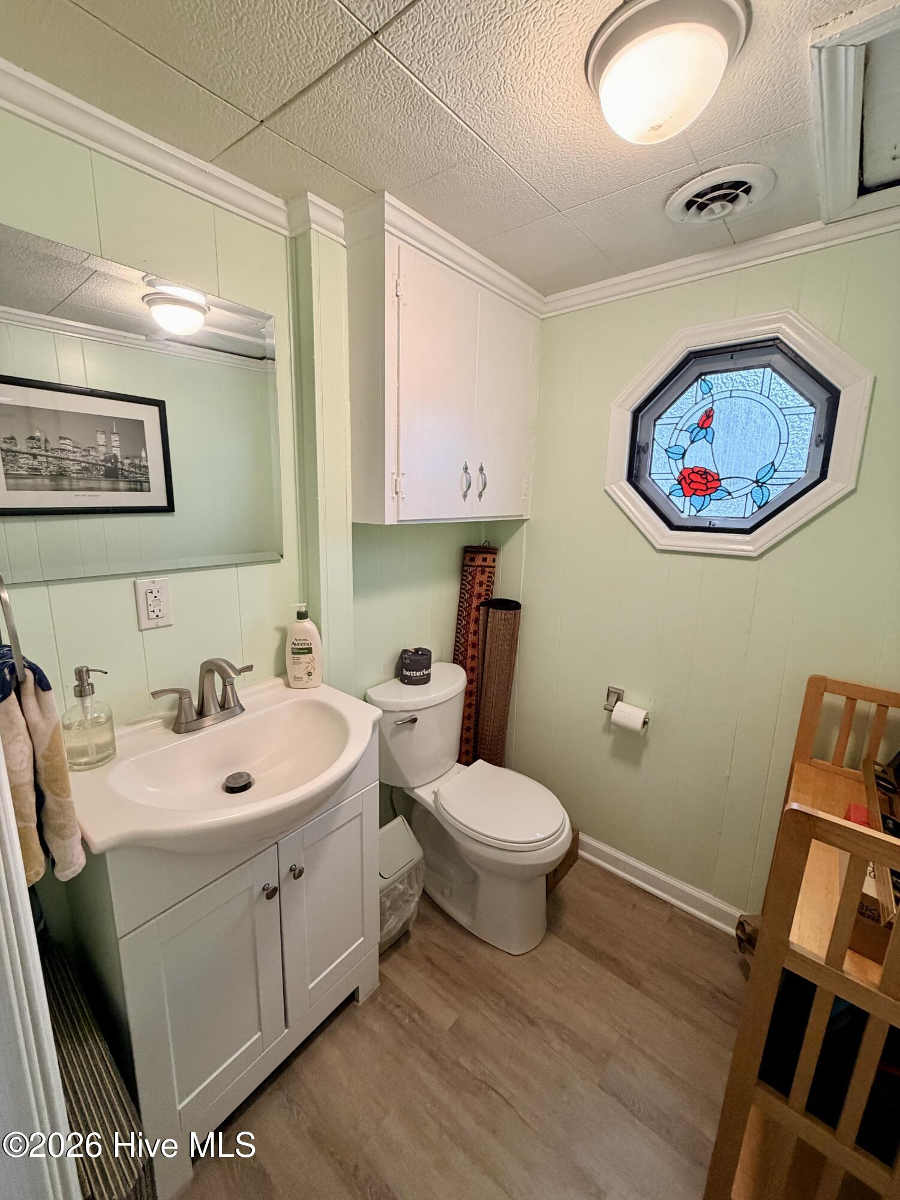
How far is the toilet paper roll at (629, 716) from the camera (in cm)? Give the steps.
Endpoints: (611, 710), (648, 723)
Physical size ≈ 13.1 cm
Size in pixels = sqrt((648 - 611)^2 + (723 - 710)^2) = 39 px
Focal length ≈ 480 px
Depth = focal length * physical size / size in pixels = 480 * 13.1 / 39 = 161.2 cm
